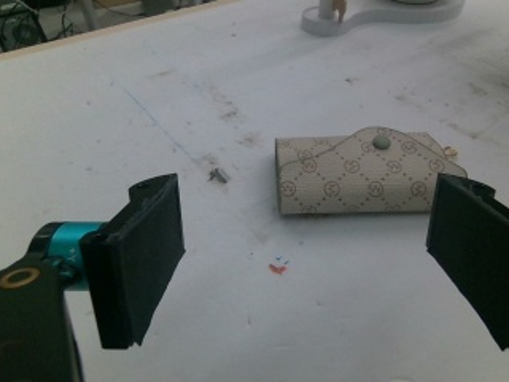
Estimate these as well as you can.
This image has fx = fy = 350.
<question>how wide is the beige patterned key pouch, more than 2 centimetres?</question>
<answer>Yes</answer>
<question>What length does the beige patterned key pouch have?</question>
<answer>Roughly 11 centimetres</answer>
